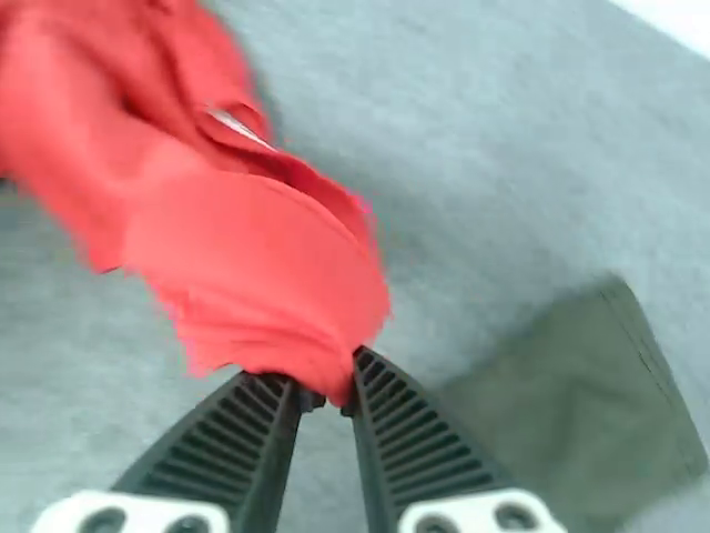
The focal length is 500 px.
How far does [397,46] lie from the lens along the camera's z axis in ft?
1.119

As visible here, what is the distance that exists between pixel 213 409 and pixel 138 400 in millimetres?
219

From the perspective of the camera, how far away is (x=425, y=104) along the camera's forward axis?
0.342 metres

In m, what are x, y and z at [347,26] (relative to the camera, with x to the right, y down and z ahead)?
(-0.013, -0.160, 0.334)

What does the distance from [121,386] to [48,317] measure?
0.056m

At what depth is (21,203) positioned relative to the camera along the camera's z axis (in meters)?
0.283

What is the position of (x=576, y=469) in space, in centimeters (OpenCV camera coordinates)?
(13.3, 12.9, 32.0)

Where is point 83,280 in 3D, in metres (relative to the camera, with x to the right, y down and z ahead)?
(-0.162, 0.008, 0.287)

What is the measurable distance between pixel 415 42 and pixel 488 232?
0.139m

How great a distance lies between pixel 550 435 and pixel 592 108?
0.235 m

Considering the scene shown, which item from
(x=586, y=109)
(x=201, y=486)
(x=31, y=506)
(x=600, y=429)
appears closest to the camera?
(x=201, y=486)

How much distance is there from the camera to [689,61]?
0.392 meters

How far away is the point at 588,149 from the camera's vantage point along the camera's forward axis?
36.7 cm

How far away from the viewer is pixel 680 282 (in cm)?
37.5

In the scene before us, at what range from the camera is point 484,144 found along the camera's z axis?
1.144 ft

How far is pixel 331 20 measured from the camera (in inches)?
13.06

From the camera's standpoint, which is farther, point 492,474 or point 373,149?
point 373,149

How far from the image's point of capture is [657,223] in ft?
1.229

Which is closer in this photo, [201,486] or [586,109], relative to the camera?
[201,486]

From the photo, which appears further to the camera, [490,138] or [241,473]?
[490,138]

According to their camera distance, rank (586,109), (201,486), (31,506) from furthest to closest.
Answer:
(586,109), (31,506), (201,486)

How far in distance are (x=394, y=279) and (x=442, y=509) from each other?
9.97 inches

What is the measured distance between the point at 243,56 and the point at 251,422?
277 mm
